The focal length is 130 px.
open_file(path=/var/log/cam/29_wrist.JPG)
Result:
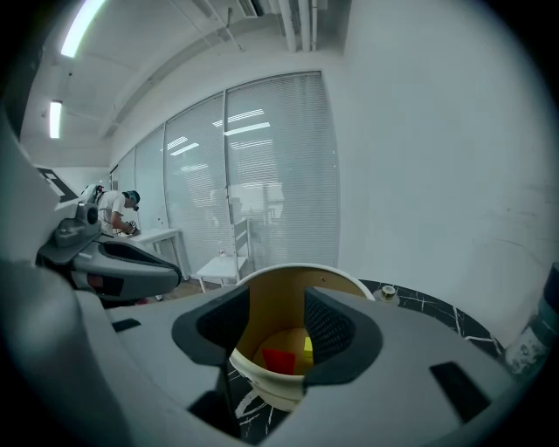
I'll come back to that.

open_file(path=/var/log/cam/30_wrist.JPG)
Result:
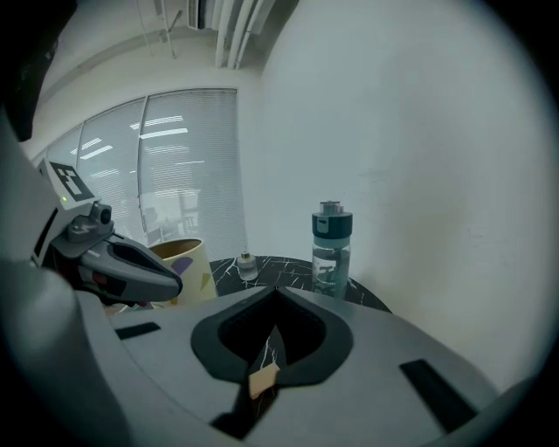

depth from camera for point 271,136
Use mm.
About 979 mm
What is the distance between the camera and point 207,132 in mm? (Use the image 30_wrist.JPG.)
About 1136 mm
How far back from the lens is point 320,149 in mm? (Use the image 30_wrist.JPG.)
About 554 mm
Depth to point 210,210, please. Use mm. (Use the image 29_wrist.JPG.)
About 1407 mm
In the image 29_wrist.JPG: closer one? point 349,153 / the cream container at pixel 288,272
The cream container at pixel 288,272
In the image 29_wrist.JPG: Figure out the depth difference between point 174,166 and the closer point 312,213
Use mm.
About 232 mm
